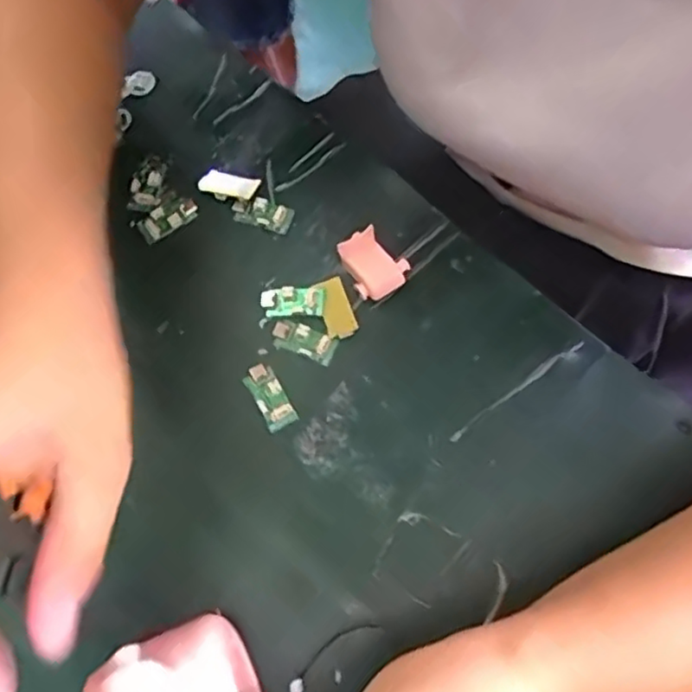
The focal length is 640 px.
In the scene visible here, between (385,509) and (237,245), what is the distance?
0.507 ft

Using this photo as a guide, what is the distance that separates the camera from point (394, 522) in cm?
29.0

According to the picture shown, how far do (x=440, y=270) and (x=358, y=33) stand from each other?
124.1 cm

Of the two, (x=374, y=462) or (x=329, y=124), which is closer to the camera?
(x=374, y=462)

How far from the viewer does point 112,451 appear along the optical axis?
0.656ft

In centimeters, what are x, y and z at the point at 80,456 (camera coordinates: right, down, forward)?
(-8.0, 3.3, 19.3)

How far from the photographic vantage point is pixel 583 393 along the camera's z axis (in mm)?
307

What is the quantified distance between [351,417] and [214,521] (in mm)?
79

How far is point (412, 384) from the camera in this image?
307mm

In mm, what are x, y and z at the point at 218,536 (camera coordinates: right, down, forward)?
(-58, 86, 290)

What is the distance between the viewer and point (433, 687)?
191 millimetres

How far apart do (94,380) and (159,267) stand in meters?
0.144

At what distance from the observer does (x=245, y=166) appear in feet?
1.162

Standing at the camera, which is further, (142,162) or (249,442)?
(142,162)

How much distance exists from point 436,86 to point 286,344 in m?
0.137

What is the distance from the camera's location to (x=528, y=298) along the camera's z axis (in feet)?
1.063

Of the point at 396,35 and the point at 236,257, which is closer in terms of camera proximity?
the point at 396,35

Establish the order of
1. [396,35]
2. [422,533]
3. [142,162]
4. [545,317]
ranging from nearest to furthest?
1. [396,35]
2. [422,533]
3. [545,317]
4. [142,162]

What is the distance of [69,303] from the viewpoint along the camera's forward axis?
0.704 feet

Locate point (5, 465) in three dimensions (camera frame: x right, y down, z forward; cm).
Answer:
(-9.6, 3.4, 18.1)

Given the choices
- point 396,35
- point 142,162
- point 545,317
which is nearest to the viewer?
point 396,35

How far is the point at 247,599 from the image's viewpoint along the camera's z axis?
28.1 centimetres
